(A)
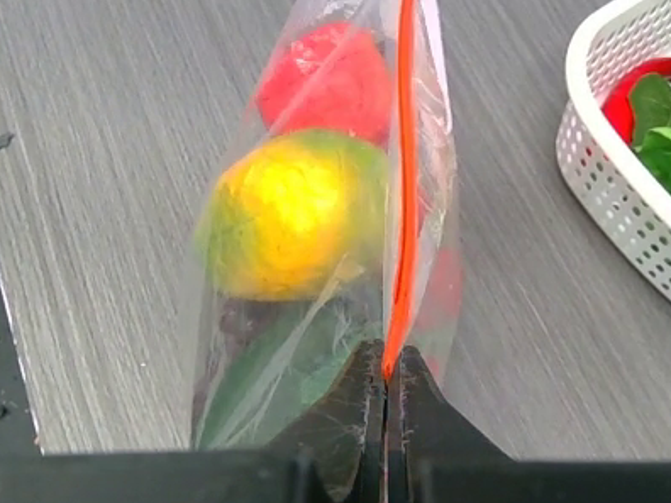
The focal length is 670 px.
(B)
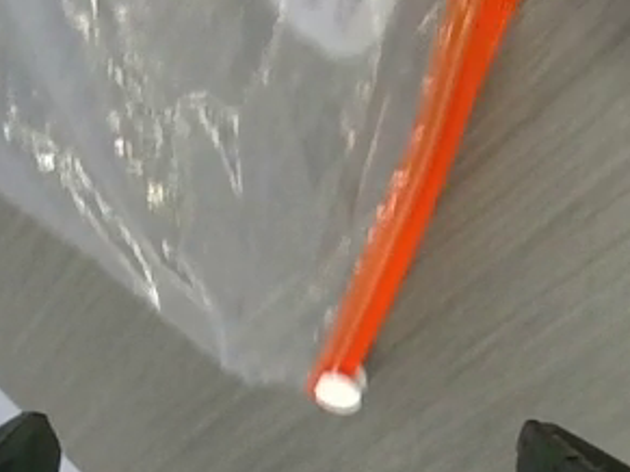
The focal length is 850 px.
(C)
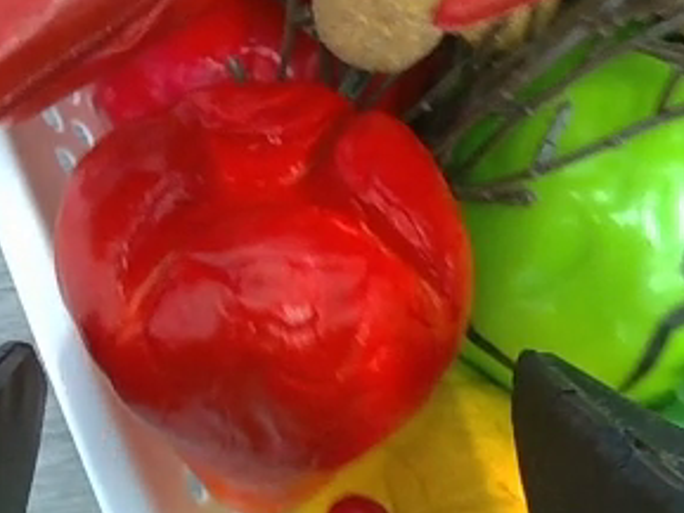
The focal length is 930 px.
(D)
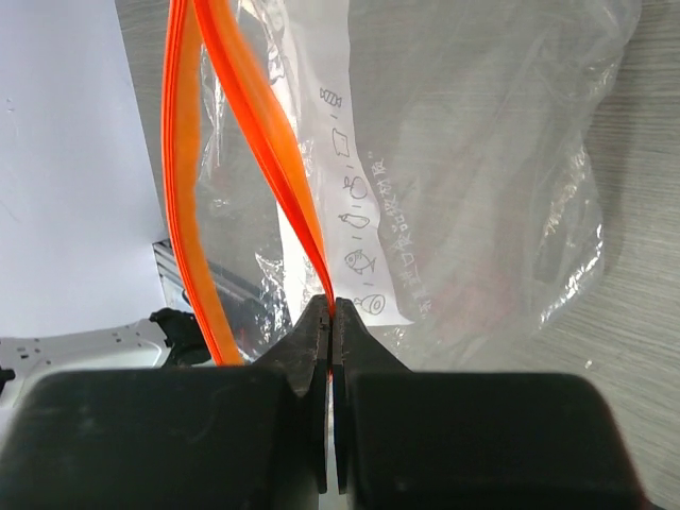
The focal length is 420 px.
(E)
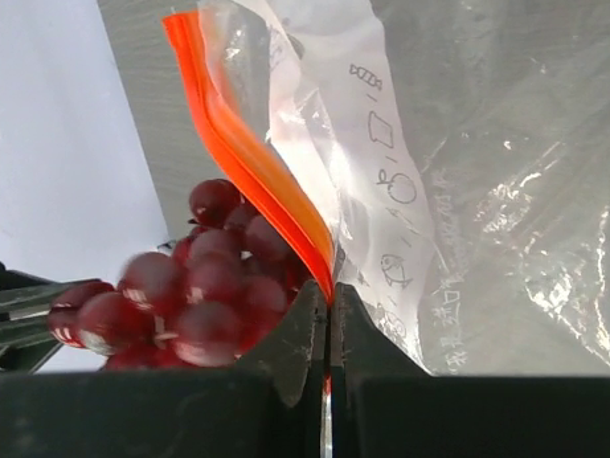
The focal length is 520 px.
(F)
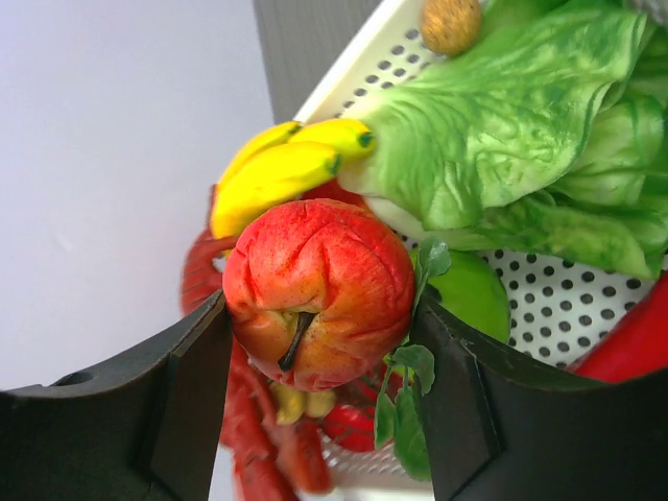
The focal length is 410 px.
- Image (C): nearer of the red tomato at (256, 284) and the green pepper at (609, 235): red tomato
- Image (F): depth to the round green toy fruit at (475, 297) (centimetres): 21
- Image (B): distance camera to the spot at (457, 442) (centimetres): 27
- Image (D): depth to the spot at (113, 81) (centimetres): 73
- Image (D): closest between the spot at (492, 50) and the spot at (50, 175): spot at (492, 50)
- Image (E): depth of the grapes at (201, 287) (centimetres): 17
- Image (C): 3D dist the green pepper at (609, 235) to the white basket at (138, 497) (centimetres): 9
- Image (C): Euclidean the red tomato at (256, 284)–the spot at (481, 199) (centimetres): 6
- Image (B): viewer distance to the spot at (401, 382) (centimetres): 27
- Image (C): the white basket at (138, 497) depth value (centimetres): 15
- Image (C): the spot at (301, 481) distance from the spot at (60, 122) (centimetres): 10
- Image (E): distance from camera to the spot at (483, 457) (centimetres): 3
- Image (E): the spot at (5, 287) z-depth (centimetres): 26
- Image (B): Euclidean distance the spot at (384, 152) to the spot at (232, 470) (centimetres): 15
